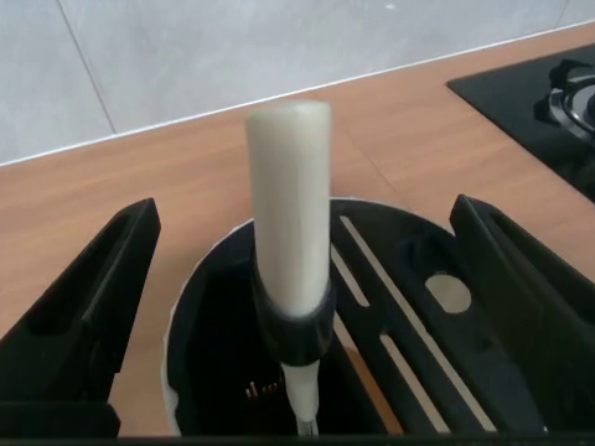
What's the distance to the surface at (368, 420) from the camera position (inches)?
5.6 in
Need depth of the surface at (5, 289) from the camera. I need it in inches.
15.5 in
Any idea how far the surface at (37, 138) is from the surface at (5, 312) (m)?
0.282 m
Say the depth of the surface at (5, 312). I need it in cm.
37.5 cm
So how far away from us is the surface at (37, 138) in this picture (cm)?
54.8 cm
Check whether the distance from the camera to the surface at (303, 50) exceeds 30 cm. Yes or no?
Yes
